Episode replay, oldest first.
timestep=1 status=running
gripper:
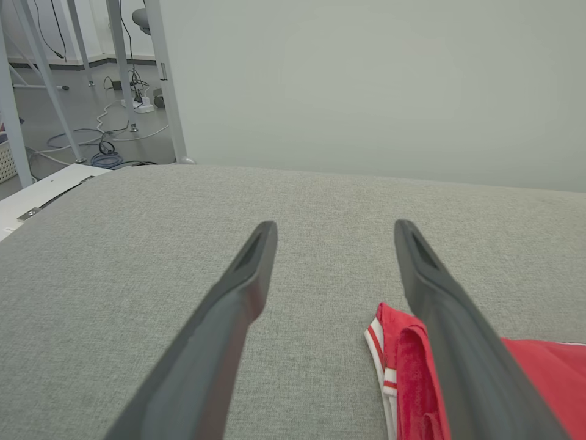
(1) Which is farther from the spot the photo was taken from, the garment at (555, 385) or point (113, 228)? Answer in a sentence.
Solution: Of the garment at (555, 385) and point (113, 228), the camera is farther from point (113, 228).
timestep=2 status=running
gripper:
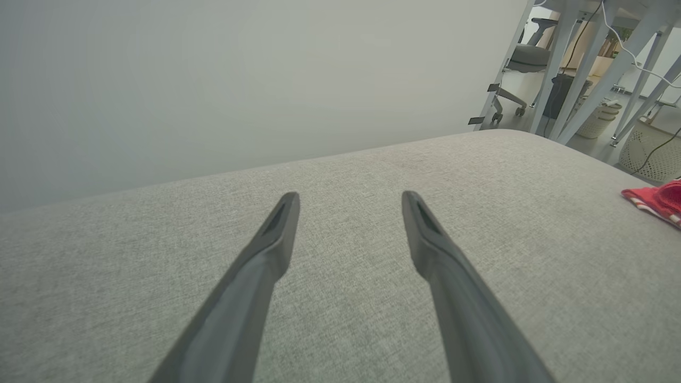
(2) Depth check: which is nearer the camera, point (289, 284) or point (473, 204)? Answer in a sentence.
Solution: Comparing point (289, 284) with point (473, 204), the nearer to the camera is point (289, 284).
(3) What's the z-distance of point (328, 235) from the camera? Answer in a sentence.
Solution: From the lens, point (328, 235) is about 18.0 cm away.
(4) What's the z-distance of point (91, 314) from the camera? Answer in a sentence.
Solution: In this image, the depth of point (91, 314) is roughly 11.7 cm.
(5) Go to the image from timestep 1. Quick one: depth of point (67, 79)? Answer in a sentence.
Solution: From the lens, point (67, 79) is about 225.0 cm away.
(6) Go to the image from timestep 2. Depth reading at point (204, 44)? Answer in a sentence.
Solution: Point (204, 44) has a depth from the camera of 35.5 cm.
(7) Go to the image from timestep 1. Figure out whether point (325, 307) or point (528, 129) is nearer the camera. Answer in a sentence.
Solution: Point (528, 129) and point (325, 307) differ in depth, and the closer of them is point (325, 307).
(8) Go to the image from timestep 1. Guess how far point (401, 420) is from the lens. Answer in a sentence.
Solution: Point (401, 420) lies at roughly 17.3 cm from the camera.
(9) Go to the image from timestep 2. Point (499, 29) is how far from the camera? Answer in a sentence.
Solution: Point (499, 29) lies at roughly 58.6 cm from the camera.
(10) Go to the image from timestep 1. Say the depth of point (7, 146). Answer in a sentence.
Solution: Point (7, 146) sits 108.4 cm from the camera.
